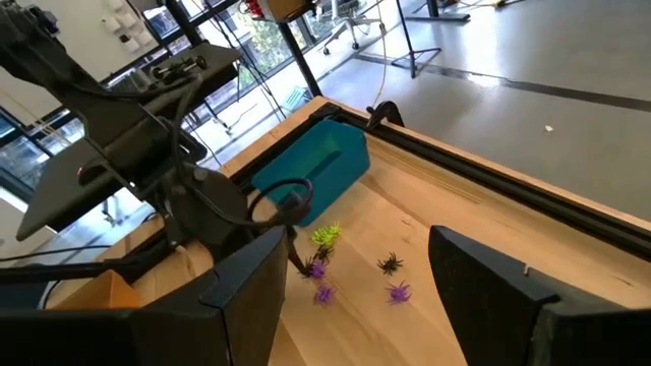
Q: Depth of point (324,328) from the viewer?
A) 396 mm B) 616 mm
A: A
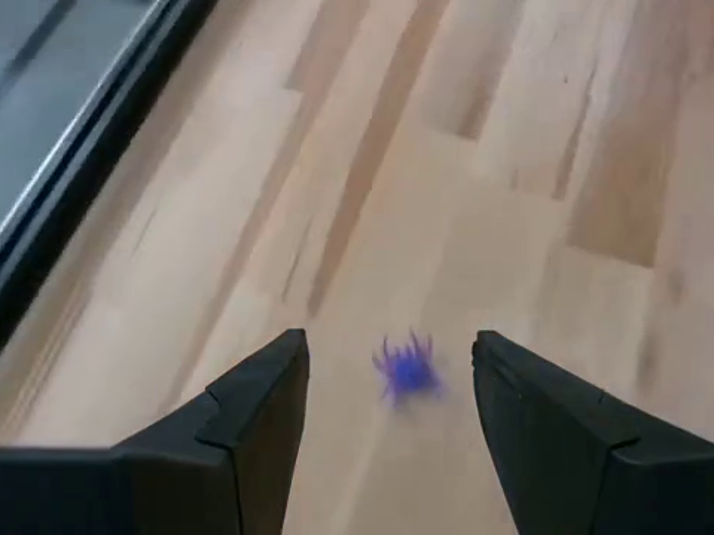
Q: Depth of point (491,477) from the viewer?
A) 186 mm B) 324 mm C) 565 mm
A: A
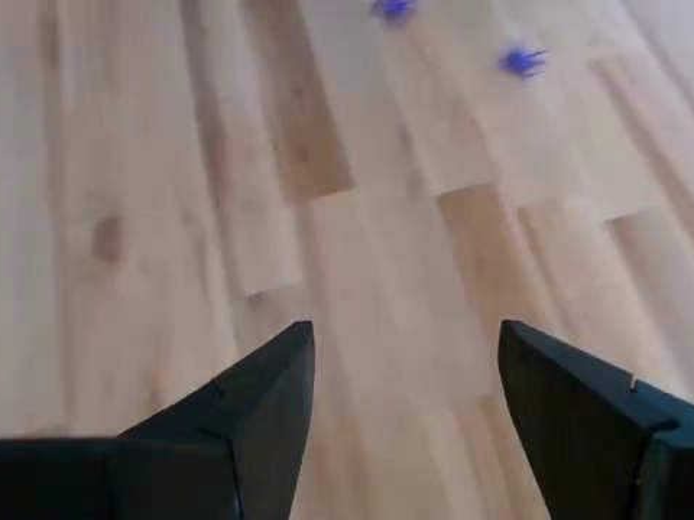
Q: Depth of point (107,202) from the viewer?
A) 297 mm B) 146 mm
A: A
